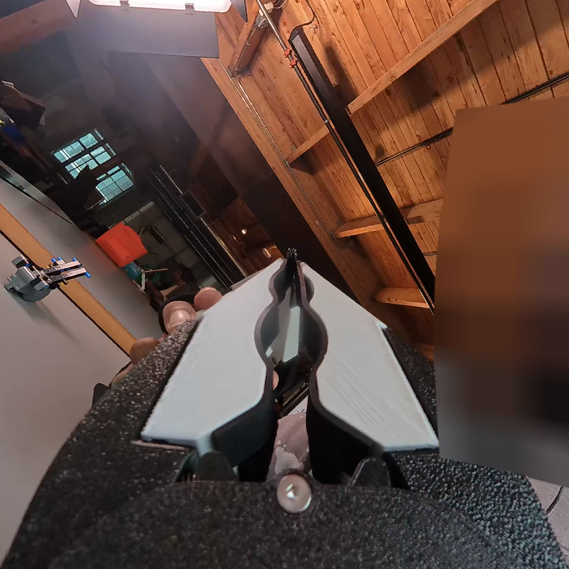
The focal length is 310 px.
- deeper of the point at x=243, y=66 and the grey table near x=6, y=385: point at x=243, y=66
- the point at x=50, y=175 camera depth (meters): 3.76
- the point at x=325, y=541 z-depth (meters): 0.04
